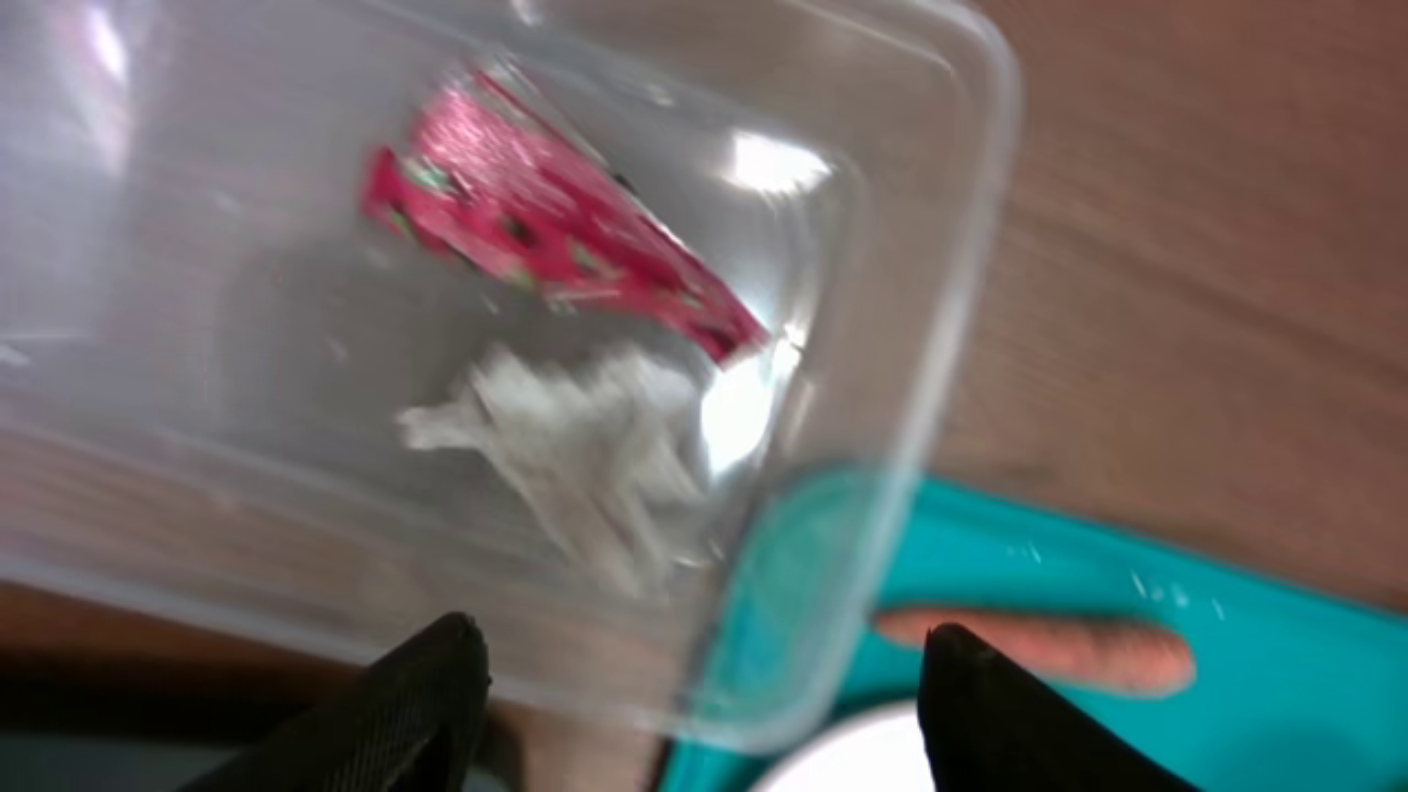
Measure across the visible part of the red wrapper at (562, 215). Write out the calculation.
Real size ≈ 12.3 cm
Endpoints: (411, 134), (760, 322)
Size in pixels = √((760 - 411)² + (322 - 134)²) = 396 px
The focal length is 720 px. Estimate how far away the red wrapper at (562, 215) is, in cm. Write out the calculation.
Depth = focal length · real size / size in pixels = 720 · 12.3 / 396 = 22.4 cm
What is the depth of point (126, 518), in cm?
25.0
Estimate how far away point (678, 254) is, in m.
0.227
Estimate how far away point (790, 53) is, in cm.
26.3
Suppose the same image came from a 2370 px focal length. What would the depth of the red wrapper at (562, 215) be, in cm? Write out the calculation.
Depth = focal length · real size / size in pixels = 2370 · 12.3 / 396 = 73.6 cm
